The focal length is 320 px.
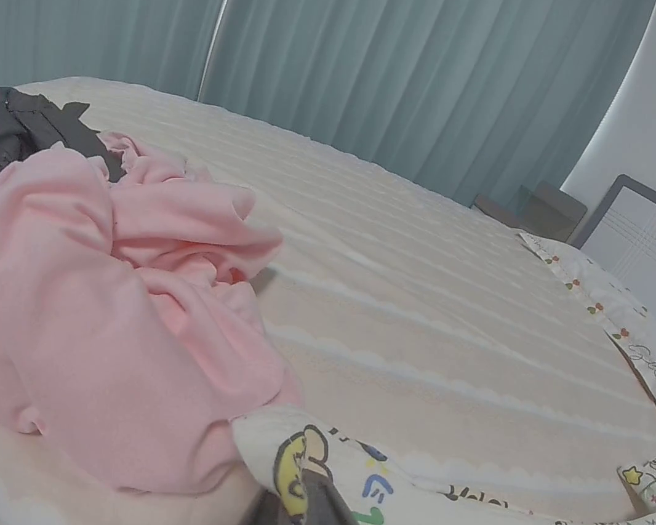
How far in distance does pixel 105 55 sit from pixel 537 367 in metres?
1.63

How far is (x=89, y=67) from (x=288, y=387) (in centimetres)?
157.0

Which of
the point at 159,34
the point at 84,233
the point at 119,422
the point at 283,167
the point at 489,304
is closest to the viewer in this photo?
the point at 119,422

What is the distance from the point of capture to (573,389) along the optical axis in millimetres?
320

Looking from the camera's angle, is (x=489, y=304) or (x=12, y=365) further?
(x=489, y=304)

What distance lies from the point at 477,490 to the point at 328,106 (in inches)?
51.32

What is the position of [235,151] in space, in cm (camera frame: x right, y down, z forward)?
(-16.2, -20.3, 55.3)

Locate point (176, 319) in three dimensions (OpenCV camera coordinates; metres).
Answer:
(-0.057, 0.021, 0.111)

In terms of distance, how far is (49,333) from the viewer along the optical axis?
0.260ft

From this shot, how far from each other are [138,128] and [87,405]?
0.55 metres

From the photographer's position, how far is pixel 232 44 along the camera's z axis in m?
1.07

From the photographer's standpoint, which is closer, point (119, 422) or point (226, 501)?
point (119, 422)

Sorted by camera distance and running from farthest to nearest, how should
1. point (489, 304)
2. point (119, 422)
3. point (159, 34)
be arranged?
point (159, 34) > point (489, 304) > point (119, 422)

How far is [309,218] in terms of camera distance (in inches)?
15.70

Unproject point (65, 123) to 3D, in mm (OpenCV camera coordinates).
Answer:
(-233, -137, 226)

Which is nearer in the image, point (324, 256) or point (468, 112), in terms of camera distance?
point (324, 256)

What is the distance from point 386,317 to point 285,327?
0.335 ft

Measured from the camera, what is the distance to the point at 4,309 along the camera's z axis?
77mm

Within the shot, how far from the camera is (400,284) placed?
1.134 ft

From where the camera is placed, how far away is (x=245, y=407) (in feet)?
0.34

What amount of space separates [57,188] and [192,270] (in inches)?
3.01

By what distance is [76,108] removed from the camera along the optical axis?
26.2 cm

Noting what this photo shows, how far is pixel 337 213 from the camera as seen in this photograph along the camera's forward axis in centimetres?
45.9
